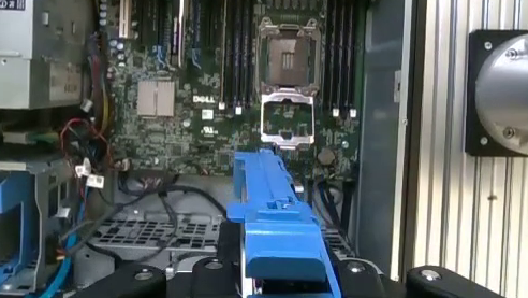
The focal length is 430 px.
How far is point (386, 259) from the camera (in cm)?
39.1
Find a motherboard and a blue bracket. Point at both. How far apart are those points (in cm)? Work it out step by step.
Motherboard: pixel (233, 34), depth: about 51.5 cm
Blue bracket: pixel (286, 250), depth: about 10.8 cm
Offset across the image: about 12.5 cm
Depth offset = 51.5 - 10.8 = 40.7 cm
Straight-line distance = sqrt(offset across the image^2 + depth offset^2) = sqrt(12.5^2 + 40.7^2) = 42.6 cm
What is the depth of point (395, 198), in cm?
37.8
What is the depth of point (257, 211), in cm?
13.5
